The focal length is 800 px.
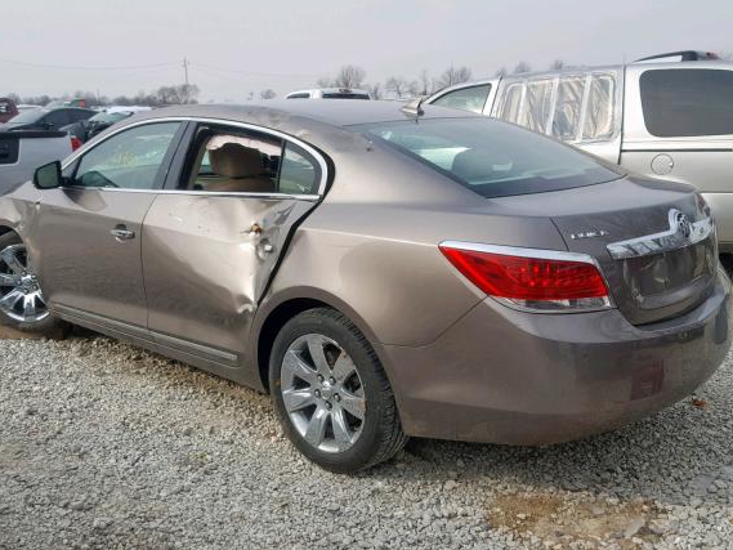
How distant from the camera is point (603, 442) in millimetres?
3581

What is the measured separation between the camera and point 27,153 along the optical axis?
7310 mm

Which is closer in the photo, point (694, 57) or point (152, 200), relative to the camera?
point (152, 200)

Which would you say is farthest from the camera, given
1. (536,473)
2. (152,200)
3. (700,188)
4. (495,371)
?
(700,188)

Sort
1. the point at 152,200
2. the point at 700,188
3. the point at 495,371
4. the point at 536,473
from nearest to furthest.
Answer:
the point at 495,371, the point at 536,473, the point at 152,200, the point at 700,188

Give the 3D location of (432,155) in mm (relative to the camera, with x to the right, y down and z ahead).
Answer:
(275, -502, 3344)

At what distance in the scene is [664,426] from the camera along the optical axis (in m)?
3.72

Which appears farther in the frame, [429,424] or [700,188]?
[700,188]

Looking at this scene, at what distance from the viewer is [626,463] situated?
340cm

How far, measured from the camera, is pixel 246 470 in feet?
11.1

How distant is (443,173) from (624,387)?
3.46ft

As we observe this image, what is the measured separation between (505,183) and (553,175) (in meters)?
0.33

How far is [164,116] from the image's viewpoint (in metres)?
4.22

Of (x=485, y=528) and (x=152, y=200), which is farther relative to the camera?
(x=152, y=200)

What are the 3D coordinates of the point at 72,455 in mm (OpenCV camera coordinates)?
(-1304, 801, 3513)

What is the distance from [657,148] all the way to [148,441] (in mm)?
4639

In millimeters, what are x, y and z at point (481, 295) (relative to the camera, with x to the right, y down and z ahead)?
(396, 71, 2759)

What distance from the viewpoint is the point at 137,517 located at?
3013mm

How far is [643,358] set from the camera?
279 cm

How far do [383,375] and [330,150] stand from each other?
3.28 ft

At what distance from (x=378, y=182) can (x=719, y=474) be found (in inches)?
72.5

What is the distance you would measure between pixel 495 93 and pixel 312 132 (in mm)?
4466

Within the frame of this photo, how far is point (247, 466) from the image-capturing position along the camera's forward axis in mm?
3427
